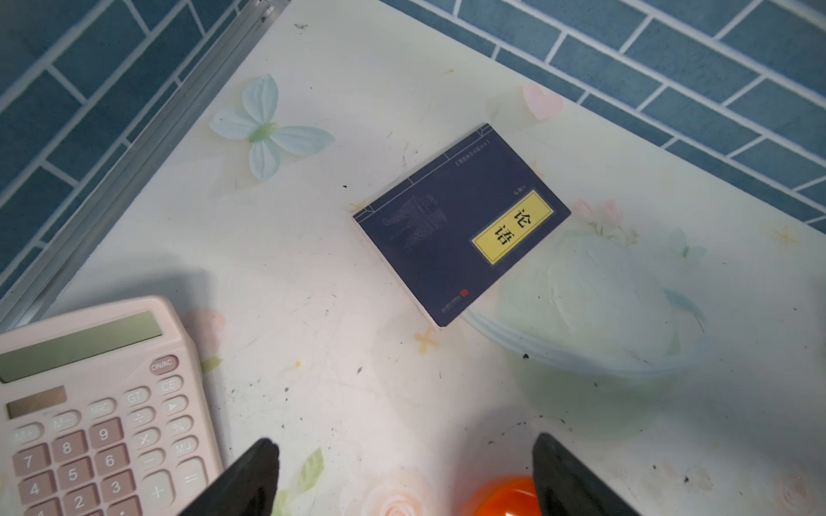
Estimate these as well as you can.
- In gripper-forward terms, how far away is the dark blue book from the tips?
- Approx. 210 mm.
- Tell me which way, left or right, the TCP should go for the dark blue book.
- Right.
